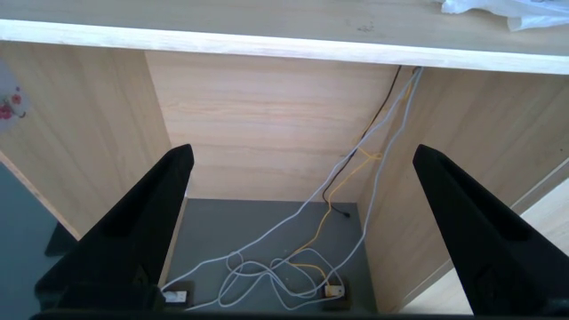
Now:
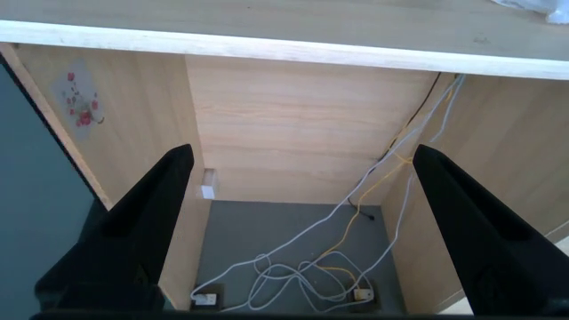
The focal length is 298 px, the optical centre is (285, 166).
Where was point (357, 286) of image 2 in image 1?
[327, 282]
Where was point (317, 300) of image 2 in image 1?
[288, 297]
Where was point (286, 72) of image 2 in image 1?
[247, 69]
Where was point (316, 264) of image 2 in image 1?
[288, 261]
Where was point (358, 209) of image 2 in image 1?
[330, 206]
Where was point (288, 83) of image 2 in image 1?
[250, 79]
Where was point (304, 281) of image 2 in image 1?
[275, 278]
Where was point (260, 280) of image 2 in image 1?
[231, 277]
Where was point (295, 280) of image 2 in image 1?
[266, 277]
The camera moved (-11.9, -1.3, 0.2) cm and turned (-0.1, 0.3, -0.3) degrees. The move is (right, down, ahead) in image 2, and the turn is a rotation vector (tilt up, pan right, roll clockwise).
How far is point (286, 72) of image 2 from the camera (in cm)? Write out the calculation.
In image 1: (247, 69)
Lens distortion: small
With the camera's turn undone = (247, 69) rotated by (0.1, -0.3, 0.3) degrees = (246, 68)
Shift in x = 246 - 286 = -40 px
Pixels from centre = 246 - 285 = -39 px
Depth = (focal length * move right - pixels from centre * move ahead) / shift = (298 * (-11.9) - (-39) * 0.2) / (-40) = (-3546.2 - (-7.8)) / (-40) = -3538.4 / (-40) = 88.5 cm
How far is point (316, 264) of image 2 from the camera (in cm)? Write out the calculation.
In image 1: (288, 261)
Lens distortion: small
With the camera's turn undone = (288, 261) rotated by (0.1, -0.3, 0.3) degrees = (286, 260)
Shift in x = 286 - 316 = -30 px
Pixels from centre = 286 - 285 = 1 px
Depth = (focal length * move right - pixels from centre * move ahead) / shift = (298 * (-11.9) - 1 * 0.2) / (-30) = (-3546.2 - 0.2) / (-30) = -3546.4 / (-30) = 118.2 cm
